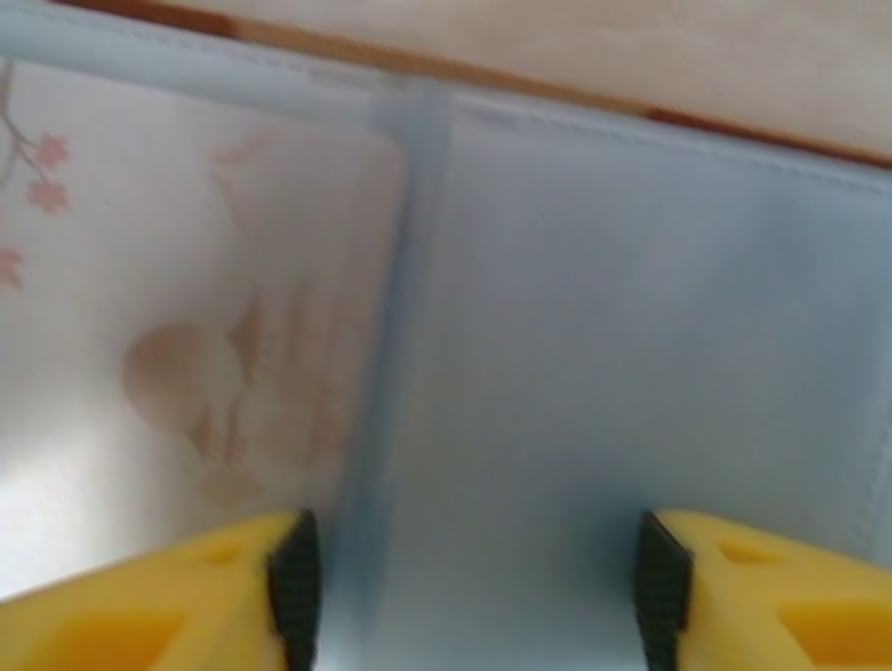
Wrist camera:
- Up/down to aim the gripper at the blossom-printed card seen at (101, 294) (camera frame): Up.
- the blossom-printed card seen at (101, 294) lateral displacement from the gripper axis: 40 mm to the left.
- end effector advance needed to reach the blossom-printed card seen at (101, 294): 6 mm.
